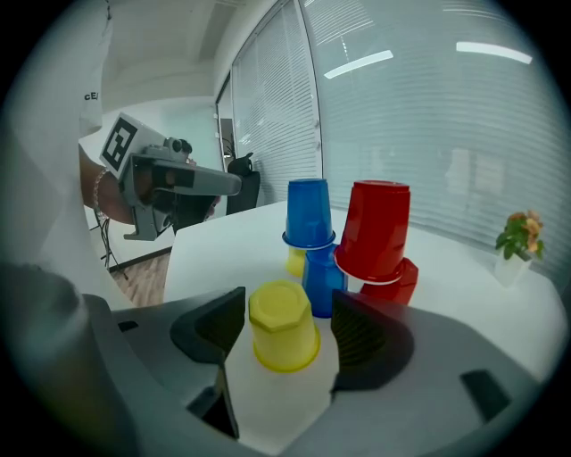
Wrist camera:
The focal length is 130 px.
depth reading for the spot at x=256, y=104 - 0.808 m
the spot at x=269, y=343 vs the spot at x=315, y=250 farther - The spot at x=315, y=250
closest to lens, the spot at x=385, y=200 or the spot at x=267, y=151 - The spot at x=385, y=200
